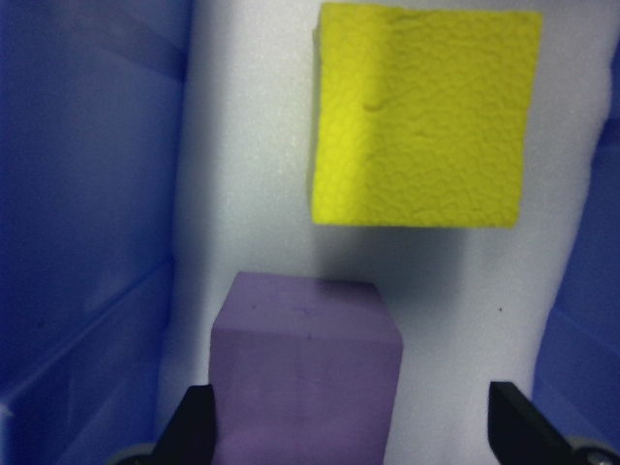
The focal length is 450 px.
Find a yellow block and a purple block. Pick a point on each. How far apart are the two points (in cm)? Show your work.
Yellow block: at (427, 89), depth: about 12.0 cm
Purple block: at (306, 351), depth: about 13.6 cm
Offset in the image plane: about 8.1 cm
Depth offset = 13.6 - 12.0 = 1.6 cm
Total distance = sqrt(offset in the image plane^2 + depth offset^2) = sqrt(8.1^2 + 1.6^2) = 8.3 cm
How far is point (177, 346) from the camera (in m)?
0.198
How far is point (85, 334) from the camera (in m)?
0.124
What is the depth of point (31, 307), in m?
0.100
